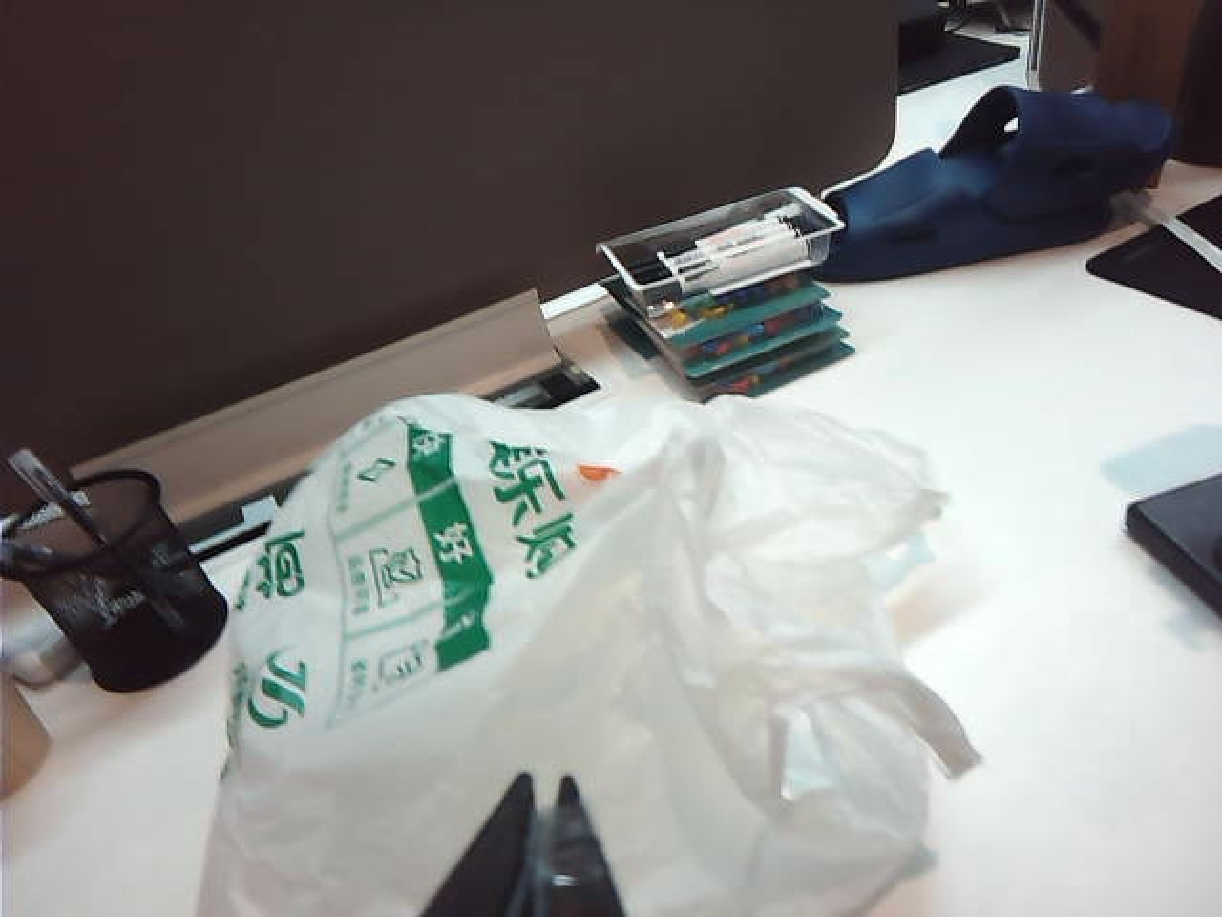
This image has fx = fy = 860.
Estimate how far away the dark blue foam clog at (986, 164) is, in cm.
74.5
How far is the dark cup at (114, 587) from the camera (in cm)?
50.2
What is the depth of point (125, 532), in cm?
47.0
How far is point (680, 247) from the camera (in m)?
0.693
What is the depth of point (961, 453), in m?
0.547
